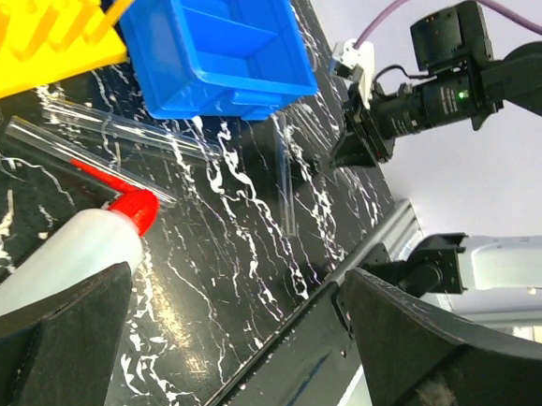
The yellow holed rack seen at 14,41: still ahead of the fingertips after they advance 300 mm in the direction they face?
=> no
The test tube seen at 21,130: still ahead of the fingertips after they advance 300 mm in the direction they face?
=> no
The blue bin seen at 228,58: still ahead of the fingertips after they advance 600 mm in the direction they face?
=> no
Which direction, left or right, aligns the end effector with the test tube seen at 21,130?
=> It's left for the test tube seen at 21,130.
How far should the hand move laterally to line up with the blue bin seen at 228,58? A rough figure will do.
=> Close to 0.02 m left.
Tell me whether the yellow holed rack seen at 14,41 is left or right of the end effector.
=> The yellow holed rack seen at 14,41? left.
